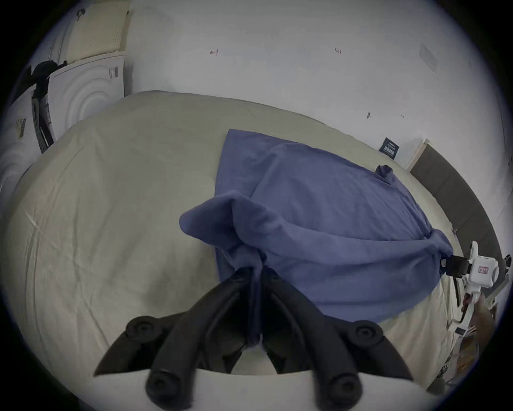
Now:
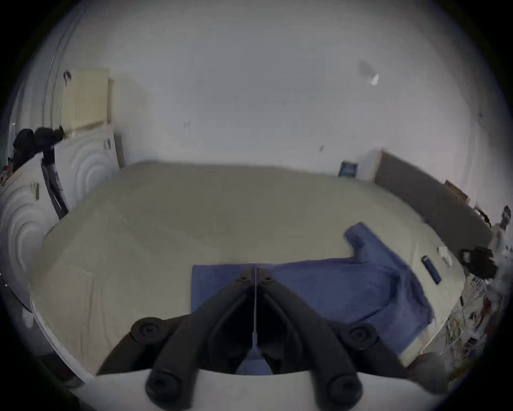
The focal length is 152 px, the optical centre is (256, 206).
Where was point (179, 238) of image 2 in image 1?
[169, 166]
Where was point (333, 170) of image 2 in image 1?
[373, 143]
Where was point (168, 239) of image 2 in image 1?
[149, 166]
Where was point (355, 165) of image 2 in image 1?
[396, 147]
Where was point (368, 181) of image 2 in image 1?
[404, 169]
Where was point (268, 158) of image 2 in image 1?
[306, 108]
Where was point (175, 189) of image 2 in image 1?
[184, 110]
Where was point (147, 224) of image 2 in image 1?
[126, 145]
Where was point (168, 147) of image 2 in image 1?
[186, 78]
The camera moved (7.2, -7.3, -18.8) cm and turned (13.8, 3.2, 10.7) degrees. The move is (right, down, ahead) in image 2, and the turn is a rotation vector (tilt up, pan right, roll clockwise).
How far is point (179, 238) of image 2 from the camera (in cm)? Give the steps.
Match in image 1: (169, 166)
Lens distortion: too large to triangulate
Estimated depth ≈ 36.8 cm
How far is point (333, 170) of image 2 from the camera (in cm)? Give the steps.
Match in image 1: (373, 143)
Lens distortion: too large to triangulate
Estimated depth ≈ 115.1 cm
